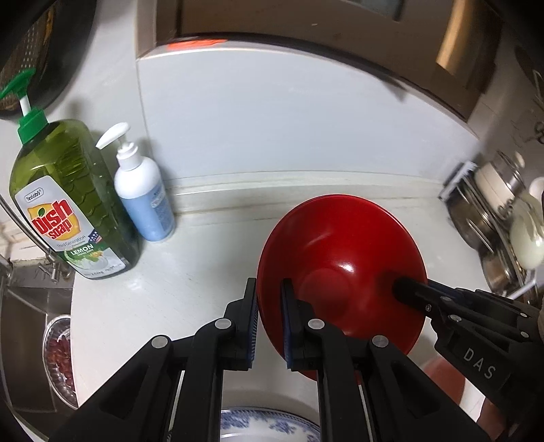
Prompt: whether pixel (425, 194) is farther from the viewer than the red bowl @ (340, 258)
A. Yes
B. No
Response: A

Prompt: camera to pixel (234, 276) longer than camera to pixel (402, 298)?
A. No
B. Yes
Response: B

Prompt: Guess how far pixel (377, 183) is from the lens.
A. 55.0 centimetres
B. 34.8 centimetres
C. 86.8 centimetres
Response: B

